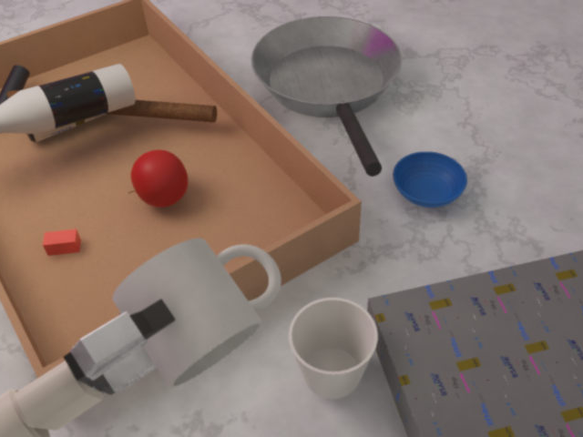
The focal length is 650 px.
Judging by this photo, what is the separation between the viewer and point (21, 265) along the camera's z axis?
83.4cm

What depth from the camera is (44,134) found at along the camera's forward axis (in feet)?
3.18

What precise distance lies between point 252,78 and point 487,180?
421mm

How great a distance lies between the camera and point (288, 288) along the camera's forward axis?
798 mm

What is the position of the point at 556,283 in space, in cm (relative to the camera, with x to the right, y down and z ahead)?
(29.8, 7.3, 72.4)

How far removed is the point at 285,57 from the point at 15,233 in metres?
0.52

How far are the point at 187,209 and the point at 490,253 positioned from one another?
40.3cm

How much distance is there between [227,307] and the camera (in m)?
0.49

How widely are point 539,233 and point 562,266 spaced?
0.352 ft

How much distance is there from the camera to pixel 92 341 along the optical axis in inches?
17.39

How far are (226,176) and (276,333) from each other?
269mm

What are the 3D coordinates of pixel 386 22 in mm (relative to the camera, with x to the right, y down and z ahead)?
(174, -358, 1185)

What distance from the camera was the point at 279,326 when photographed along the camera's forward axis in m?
0.76

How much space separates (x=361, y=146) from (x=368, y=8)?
18.17 inches

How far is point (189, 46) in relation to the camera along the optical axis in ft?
3.37

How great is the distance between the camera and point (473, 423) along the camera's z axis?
62.0cm

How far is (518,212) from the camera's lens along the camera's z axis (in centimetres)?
86.6

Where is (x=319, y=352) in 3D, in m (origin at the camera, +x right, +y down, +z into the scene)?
(0.031, 0.151, 0.732)
